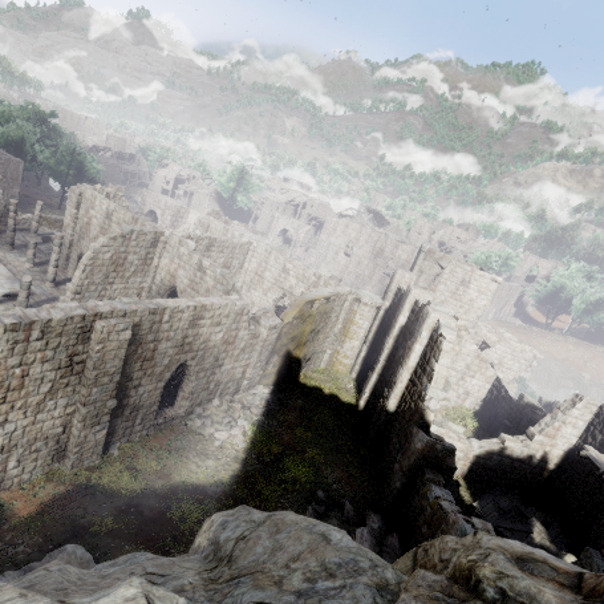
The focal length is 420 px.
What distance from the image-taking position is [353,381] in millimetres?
31517

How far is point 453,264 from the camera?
35.1 m

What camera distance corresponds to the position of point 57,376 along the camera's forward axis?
1351cm

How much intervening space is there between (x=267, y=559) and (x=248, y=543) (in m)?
0.41

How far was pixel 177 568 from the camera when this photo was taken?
16.9 feet

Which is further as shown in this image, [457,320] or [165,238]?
[165,238]

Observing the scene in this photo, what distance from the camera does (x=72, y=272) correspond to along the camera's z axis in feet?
107

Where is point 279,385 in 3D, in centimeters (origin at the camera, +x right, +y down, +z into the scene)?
(-150, 538, 2728)

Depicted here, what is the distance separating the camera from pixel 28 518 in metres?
13.3

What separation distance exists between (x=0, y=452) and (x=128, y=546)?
5076 mm

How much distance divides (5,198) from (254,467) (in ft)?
152

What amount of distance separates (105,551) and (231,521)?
31.5 feet

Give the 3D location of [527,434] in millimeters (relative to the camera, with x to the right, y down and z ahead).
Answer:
(11942, 7078, 23559)

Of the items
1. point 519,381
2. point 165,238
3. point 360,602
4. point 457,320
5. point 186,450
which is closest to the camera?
point 360,602

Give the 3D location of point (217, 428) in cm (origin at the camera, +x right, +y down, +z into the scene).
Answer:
(-418, 617, 2056)

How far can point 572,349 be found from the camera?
63.6 meters

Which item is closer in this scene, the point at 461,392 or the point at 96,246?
the point at 96,246

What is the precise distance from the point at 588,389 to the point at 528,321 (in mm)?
23671

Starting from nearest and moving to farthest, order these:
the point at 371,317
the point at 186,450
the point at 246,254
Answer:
the point at 186,450
the point at 371,317
the point at 246,254

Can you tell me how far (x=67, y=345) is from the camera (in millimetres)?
13266

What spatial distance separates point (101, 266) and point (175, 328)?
10.2 meters

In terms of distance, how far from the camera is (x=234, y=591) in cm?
458

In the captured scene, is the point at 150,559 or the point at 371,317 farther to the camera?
the point at 371,317
